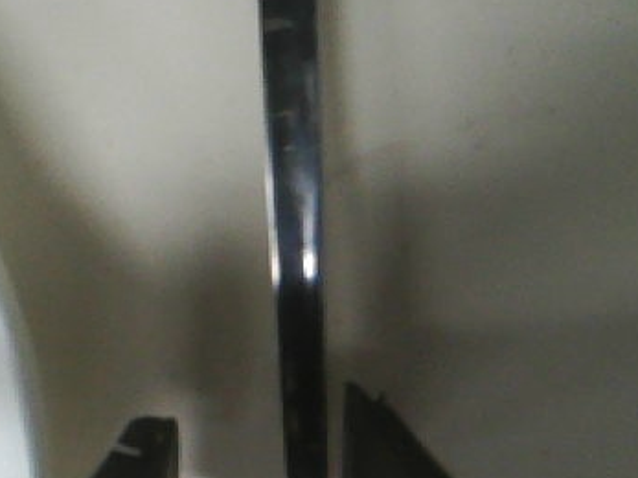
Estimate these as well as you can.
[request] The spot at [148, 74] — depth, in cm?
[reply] The spot at [148, 74] lies at roughly 12.3 centimeters from the camera.
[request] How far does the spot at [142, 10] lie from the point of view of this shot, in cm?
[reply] The depth at the spot at [142, 10] is 12.1 centimeters.
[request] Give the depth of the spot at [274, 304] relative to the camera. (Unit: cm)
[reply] The spot at [274, 304] sits 12.9 centimeters from the camera.
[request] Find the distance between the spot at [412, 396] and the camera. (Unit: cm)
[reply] Along the camera's viewing axis, the spot at [412, 396] is 13.1 centimeters out.
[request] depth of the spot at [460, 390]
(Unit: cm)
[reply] Seen from the camera, the spot at [460, 390] lies at a depth of 13.1 centimeters.
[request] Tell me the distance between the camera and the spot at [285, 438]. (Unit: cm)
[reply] The spot at [285, 438] lies at roughly 13.3 centimeters from the camera.
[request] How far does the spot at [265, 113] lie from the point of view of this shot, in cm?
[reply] The distance from the camera to the spot at [265, 113] is 12.2 centimeters.
